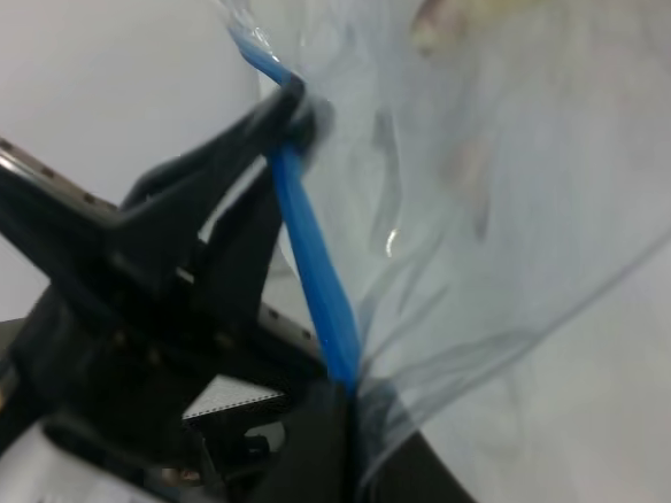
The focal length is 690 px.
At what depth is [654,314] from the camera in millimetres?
222

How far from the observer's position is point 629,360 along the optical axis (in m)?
0.236

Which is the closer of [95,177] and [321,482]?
[321,482]

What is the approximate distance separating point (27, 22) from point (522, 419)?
566 mm

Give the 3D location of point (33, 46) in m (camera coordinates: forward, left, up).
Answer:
(0.646, 0.280, 0.191)

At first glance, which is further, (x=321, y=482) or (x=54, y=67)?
(x=54, y=67)

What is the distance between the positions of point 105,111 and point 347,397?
2.121ft

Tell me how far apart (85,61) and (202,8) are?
0.123 meters

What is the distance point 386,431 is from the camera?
96 millimetres

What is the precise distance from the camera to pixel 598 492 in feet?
0.874

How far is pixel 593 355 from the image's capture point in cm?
25.5

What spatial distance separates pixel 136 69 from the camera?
0.679 metres

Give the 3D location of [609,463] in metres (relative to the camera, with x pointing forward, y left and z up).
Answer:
(0.256, -0.100, -0.077)

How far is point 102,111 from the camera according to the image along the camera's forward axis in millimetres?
688

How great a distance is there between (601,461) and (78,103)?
0.589 meters

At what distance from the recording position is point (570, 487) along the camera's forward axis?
28.3 cm

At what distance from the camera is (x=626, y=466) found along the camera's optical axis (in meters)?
0.247

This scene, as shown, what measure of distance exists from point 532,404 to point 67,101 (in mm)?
552

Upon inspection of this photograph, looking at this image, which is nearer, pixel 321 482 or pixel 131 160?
pixel 321 482

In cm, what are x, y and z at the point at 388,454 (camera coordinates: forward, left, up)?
(9.1, -0.7, -2.6)

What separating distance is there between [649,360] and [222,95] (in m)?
0.567
